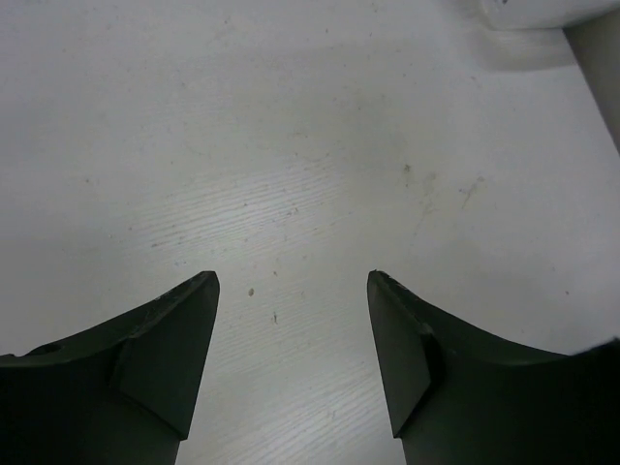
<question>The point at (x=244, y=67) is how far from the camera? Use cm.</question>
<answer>32.9 cm</answer>
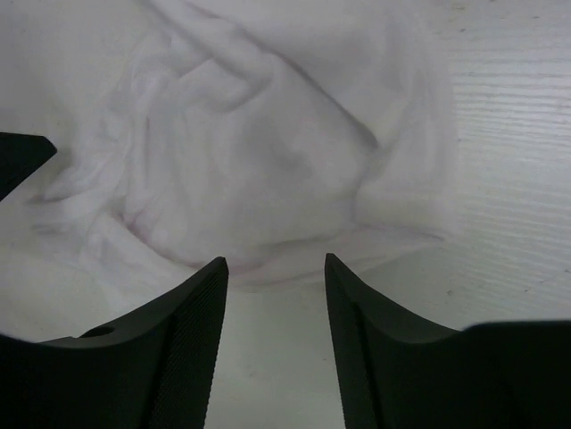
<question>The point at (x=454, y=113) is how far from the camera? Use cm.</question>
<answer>15.2 cm</answer>
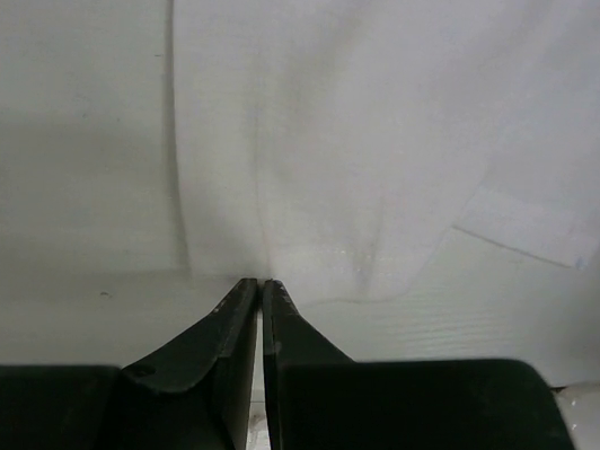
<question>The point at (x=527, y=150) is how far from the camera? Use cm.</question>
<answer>19.3 cm</answer>
